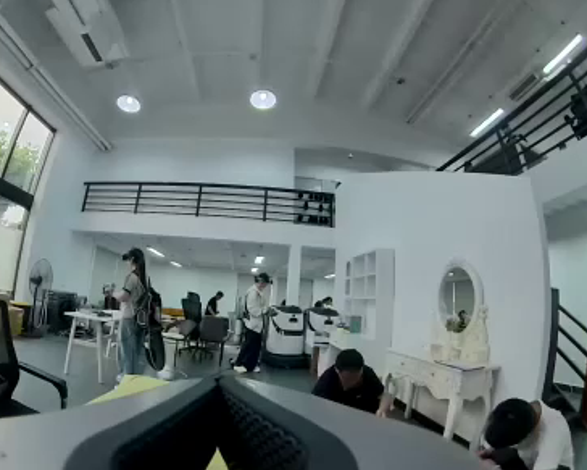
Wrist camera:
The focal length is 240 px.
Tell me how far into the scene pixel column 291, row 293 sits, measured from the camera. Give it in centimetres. ~475.3 centimetres.
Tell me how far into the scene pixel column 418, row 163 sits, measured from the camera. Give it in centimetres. ~623.4 centimetres.
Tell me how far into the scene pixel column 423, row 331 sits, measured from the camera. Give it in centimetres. ~242.2 centimetres.
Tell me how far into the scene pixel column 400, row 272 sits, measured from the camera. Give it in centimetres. ~300.2 centimetres.
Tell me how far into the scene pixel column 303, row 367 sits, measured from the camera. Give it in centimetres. ~387.2 centimetres.
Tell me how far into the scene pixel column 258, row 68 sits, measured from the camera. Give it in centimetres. ~483.7 centimetres.
